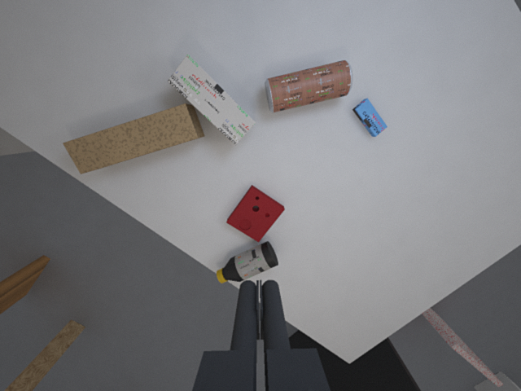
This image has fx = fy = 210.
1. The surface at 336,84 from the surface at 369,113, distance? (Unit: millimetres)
96
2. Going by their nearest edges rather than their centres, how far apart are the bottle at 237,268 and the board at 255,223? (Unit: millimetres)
6
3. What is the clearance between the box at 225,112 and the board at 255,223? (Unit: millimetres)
88
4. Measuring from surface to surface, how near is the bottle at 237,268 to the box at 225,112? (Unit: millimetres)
212
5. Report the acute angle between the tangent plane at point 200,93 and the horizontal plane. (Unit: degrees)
0
